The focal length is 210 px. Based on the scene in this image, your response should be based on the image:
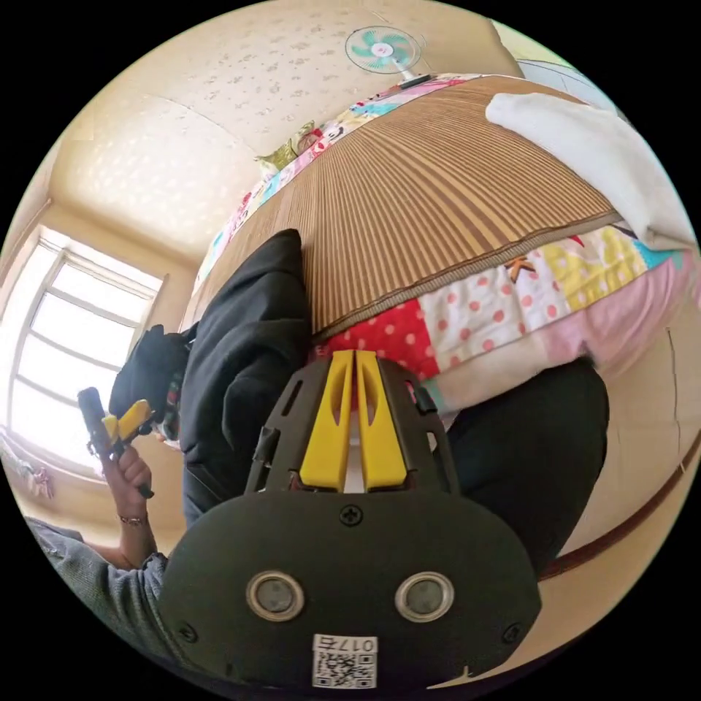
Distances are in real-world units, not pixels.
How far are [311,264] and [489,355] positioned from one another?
28.2cm

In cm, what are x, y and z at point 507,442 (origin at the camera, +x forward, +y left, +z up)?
(12.4, -11.9, -6.4)

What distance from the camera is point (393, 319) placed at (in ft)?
0.634

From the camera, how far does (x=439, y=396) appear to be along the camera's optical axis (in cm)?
17.6

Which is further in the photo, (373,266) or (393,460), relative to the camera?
(373,266)

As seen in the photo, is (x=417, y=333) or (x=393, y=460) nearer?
(x=393, y=460)

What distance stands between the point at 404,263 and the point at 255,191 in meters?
1.601

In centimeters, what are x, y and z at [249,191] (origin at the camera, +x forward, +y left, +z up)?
(121.6, 83.1, 134.8)

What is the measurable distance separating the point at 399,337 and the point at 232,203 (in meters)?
1.987

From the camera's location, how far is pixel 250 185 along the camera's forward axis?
117.0 centimetres

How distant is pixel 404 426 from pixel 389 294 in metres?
0.154

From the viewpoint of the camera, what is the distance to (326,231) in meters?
0.315

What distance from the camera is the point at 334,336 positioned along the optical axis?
0.233 m

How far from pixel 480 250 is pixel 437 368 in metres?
0.122

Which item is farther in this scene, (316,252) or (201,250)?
(201,250)

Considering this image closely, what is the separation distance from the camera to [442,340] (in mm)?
166

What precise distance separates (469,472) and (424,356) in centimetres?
10.4

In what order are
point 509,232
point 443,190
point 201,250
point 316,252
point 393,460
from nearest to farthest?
point 393,460, point 509,232, point 443,190, point 316,252, point 201,250

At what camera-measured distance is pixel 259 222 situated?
2.136 feet

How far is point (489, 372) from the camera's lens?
0.494 ft

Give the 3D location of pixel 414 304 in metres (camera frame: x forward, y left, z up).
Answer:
(0.184, -0.058, 0.050)

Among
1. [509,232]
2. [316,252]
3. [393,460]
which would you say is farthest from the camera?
[316,252]

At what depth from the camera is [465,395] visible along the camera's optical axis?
0.166 m
